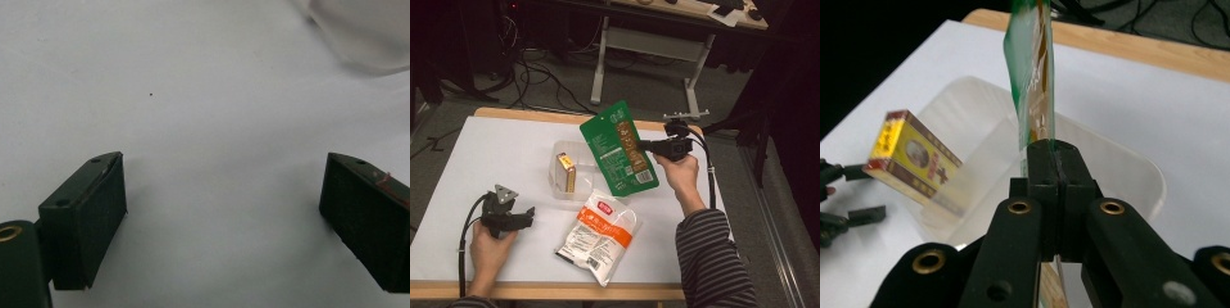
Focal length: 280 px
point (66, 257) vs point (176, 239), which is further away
Point (176, 239).
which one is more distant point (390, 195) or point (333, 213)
Point (333, 213).
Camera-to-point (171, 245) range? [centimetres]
13.5 cm.
